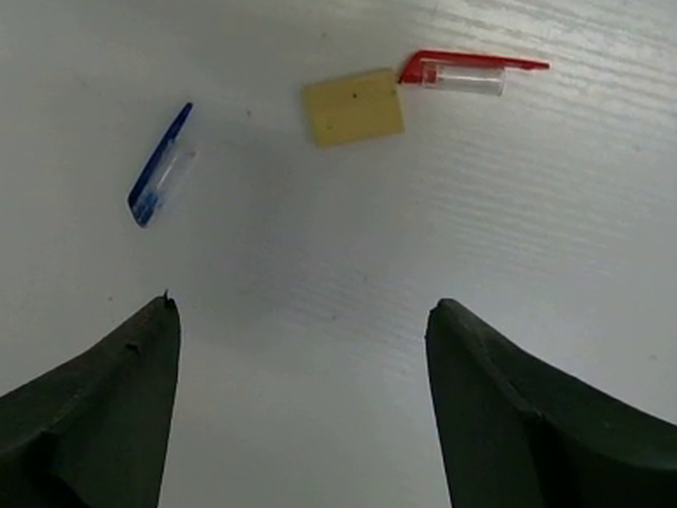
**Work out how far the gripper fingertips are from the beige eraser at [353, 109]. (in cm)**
10.8 cm

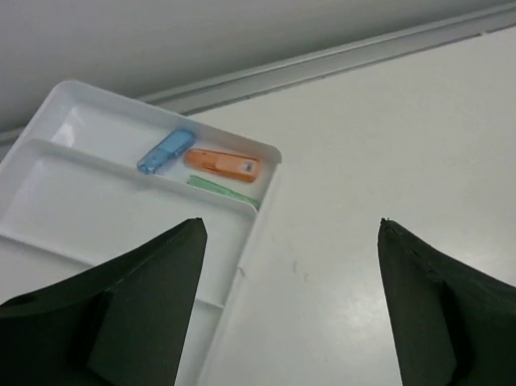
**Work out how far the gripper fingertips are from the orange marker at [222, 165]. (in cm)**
30.9 cm

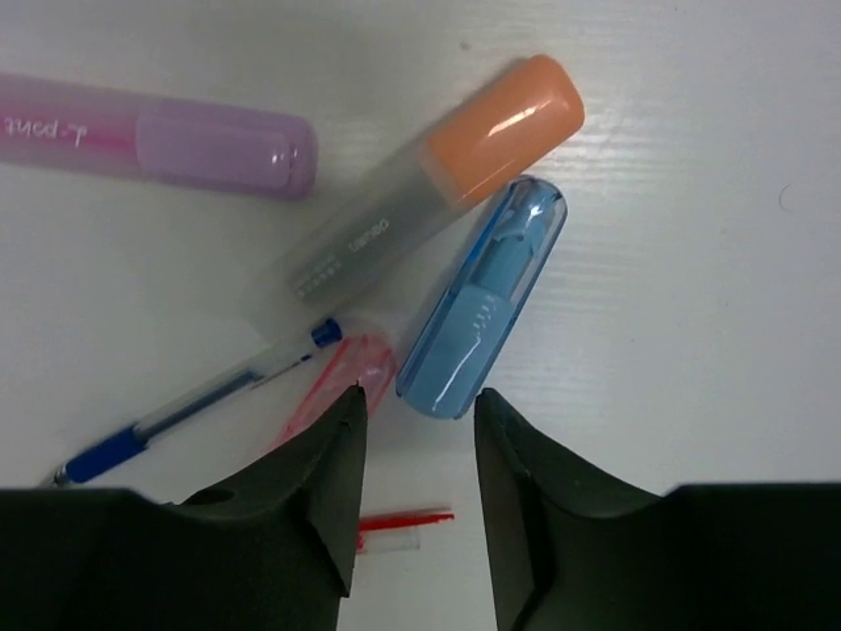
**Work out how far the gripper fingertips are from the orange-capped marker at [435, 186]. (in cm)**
6.0 cm

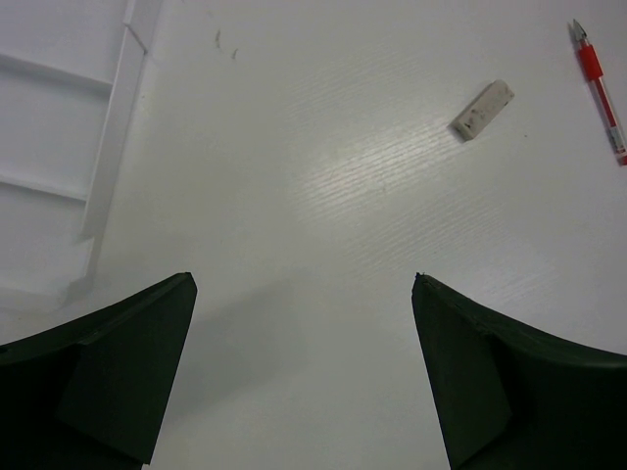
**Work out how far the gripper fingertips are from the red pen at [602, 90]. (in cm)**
35.8 cm

